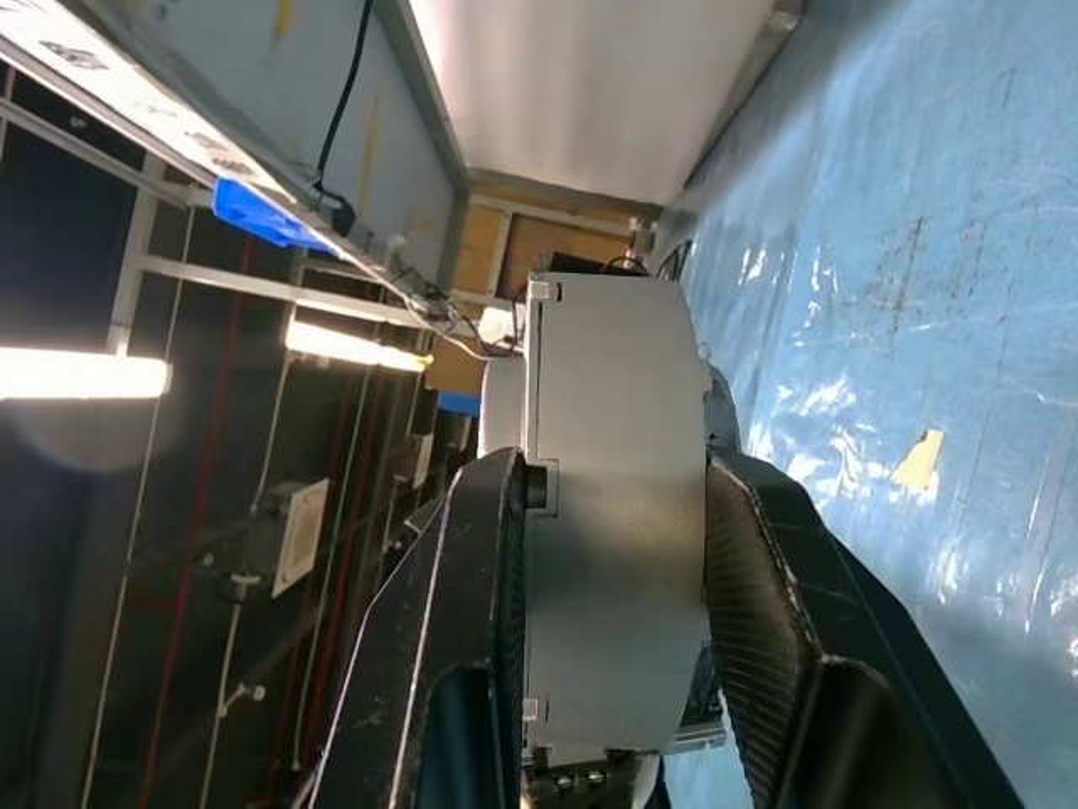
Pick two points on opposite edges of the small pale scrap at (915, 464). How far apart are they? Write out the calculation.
Actual size ≈ 2.4 cm
Opposite edges: (909, 485), (926, 431)
Size in the image = √((926 - 909)² + (485 - 431)²) = 57 px
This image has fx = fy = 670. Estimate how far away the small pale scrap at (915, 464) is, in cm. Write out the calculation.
Depth = focal length × actual size / size in the image = 670 × 2.4 / 57 = 28.2 cm
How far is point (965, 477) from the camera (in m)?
0.240
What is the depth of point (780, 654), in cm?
6.6
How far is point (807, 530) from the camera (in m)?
0.072
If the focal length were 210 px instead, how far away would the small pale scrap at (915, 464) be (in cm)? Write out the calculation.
Depth = focal length × actual size / size in the image = 210 × 2.4 / 57 = 8.8 cm
